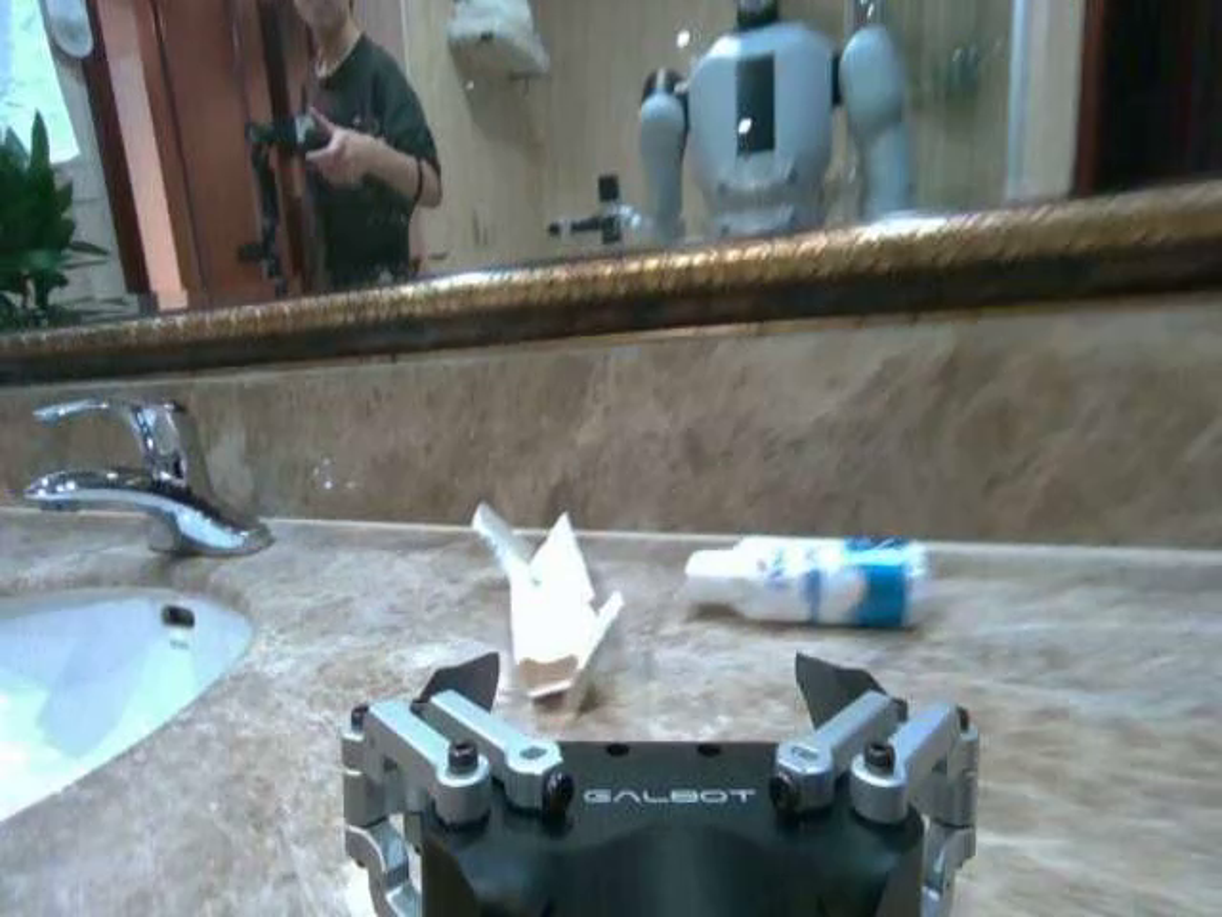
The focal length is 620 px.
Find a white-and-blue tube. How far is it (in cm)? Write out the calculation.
Pixel: (812, 577)
Edges: (686, 582), (925, 582)
Apparent size = 925 - 686 = 239 px
Actual size ≈ 14.0 cm
Depth = focal length · actual size / apparent size = 620 · 14.0 / 239 = 36.3 cm
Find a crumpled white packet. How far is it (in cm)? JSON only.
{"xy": [550, 604], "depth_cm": 36.8}
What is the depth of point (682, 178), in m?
1.306
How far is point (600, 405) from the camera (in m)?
0.530
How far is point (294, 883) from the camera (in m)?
0.250
